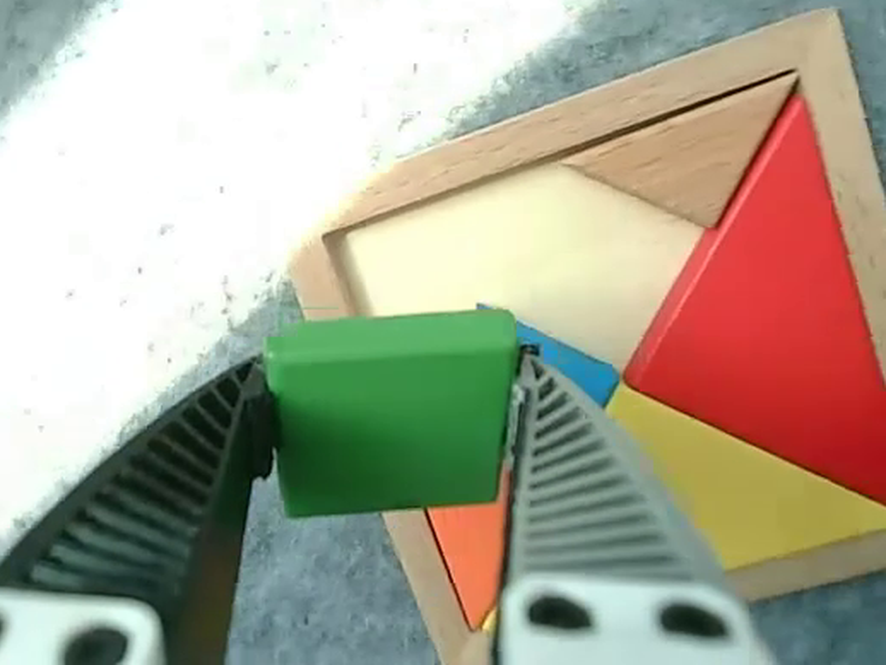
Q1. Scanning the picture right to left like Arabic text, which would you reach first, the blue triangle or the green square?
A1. the blue triangle

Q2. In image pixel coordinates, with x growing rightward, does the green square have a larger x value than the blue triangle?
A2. no

